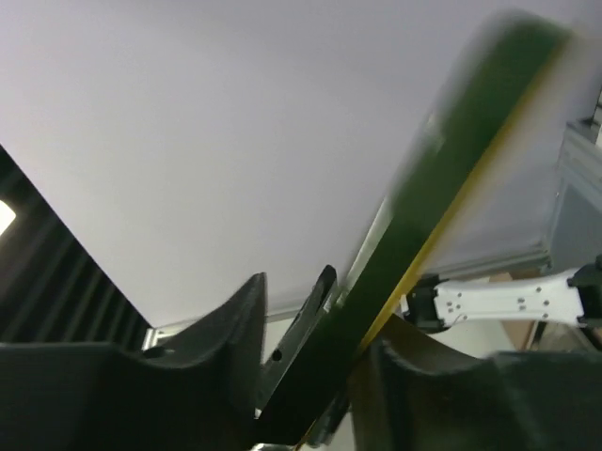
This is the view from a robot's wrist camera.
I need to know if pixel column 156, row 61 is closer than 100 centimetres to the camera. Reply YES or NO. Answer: YES.
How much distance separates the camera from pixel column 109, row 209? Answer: 65.0 centimetres.
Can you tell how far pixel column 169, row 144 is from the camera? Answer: 57.6 centimetres.
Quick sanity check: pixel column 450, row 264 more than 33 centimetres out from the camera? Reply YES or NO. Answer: YES.
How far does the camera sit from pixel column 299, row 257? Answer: 75.8 centimetres.
